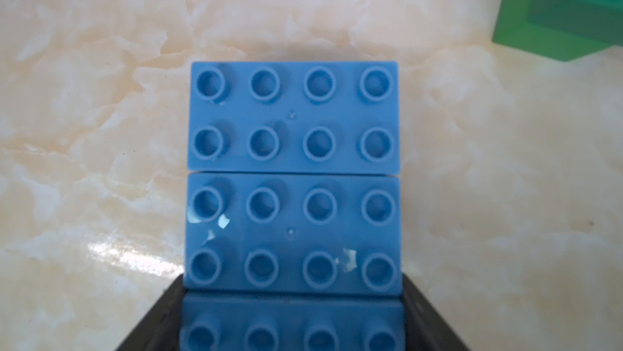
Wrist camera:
Before the grasp: does the blue lego brick seen at x=278, y=116 fit within a 7 centimeters grip aperture? (yes/no) -> yes
Can u tell how long the blue block seen at x=278, y=232 is
Give it in centimetres. -> 6 centimeters
Whats the length of the blue lego brick seen at x=278, y=116
Give it in centimetres. -> 6 centimeters
What distance separates the blue lego brick seen at x=278, y=116 from the camera (centimetres)? -> 8 centimeters
Tell me the distance between the blue lego brick seen at x=278, y=116 and the blue block seen at x=278, y=232. Give it in centimetres. -> 3 centimeters
